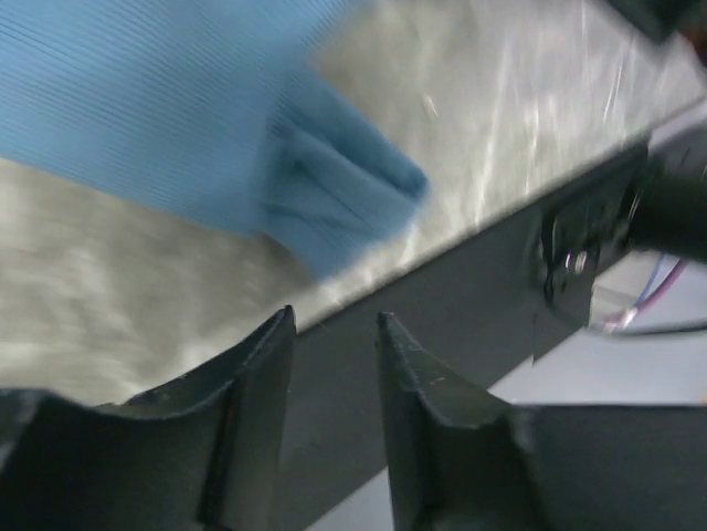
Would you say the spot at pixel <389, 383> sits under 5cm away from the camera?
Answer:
No
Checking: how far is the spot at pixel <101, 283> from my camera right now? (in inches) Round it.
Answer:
6in
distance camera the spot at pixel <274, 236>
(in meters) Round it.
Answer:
0.18m
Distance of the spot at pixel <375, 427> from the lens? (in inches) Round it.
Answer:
10in
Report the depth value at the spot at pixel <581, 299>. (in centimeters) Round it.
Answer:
32cm
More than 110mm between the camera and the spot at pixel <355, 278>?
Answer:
Yes
